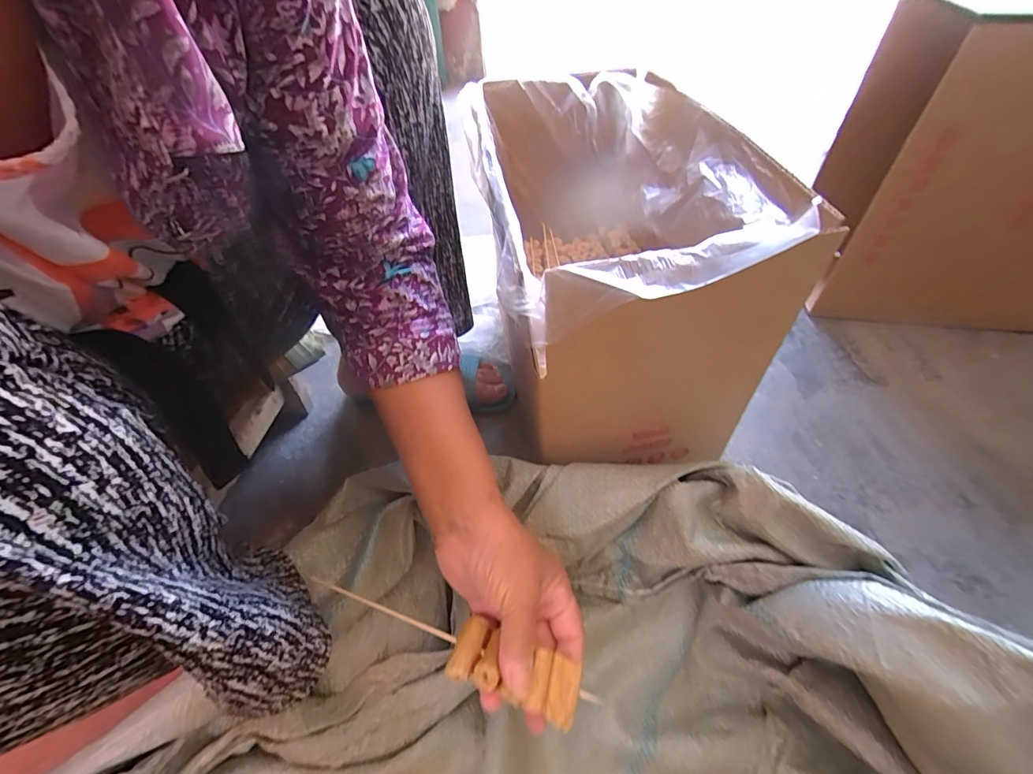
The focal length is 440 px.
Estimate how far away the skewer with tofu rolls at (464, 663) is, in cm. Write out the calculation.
Edge pixels: (311, 577), (577, 704)
True size ~ 20.9 cm
Size in the image = sqrt((577 - 311)**2 + (704 - 577)**2) = 295 px
Depth = focal length * true size / size in the image = 440 * 20.9 / 295 = 31.2 cm
